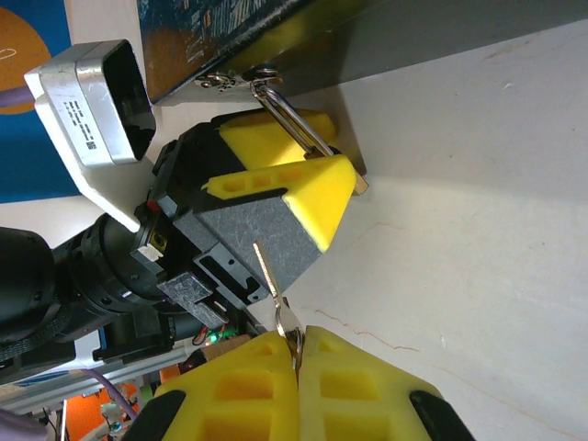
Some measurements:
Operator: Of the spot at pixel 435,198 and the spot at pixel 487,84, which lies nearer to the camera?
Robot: the spot at pixel 487,84
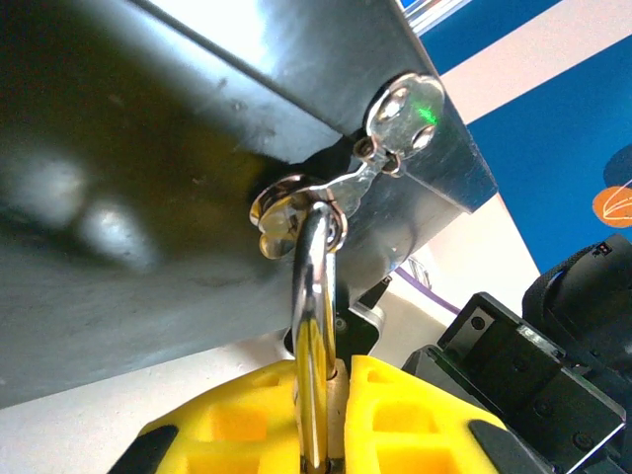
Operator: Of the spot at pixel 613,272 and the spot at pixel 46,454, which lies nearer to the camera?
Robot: the spot at pixel 46,454
